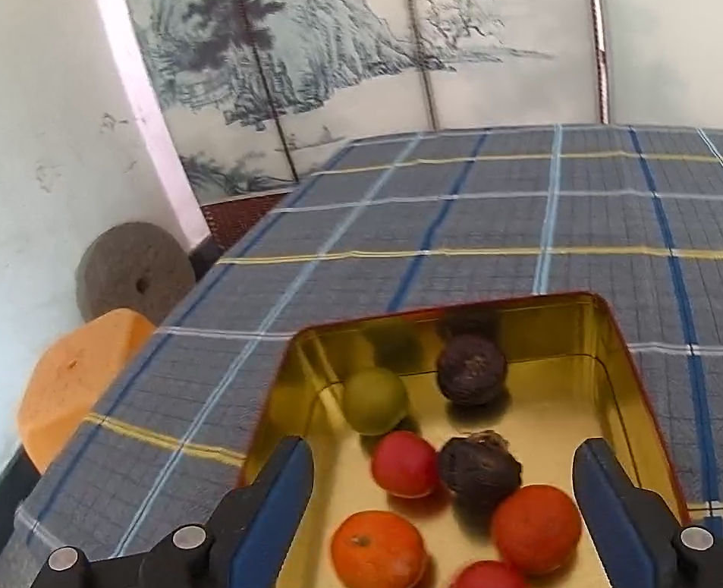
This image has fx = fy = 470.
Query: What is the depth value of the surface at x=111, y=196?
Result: The surface at x=111, y=196 sits about 1.497 m away.
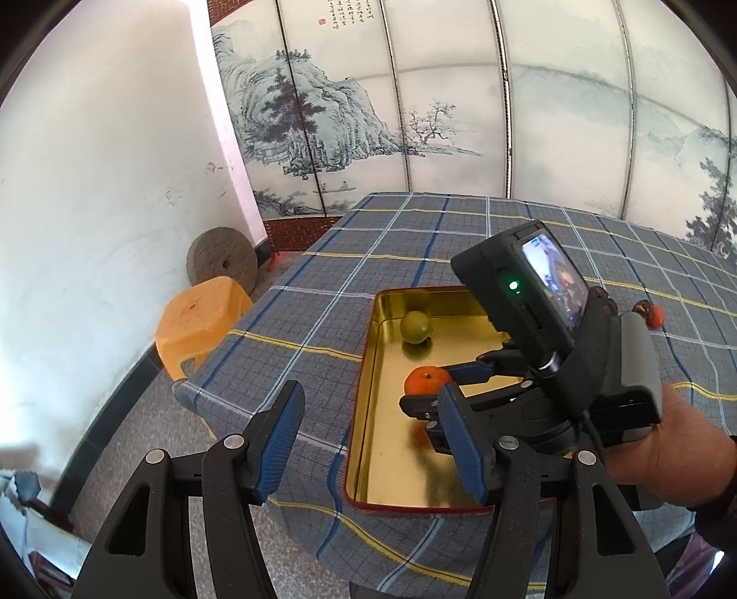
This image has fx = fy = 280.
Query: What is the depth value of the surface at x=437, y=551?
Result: The surface at x=437, y=551 sits about 0.177 m away.
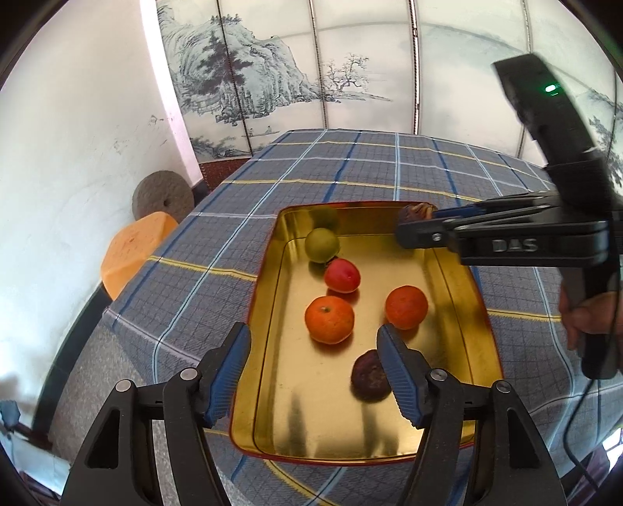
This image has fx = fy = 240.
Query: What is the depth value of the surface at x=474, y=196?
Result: The surface at x=474, y=196 sits about 0.330 m away.
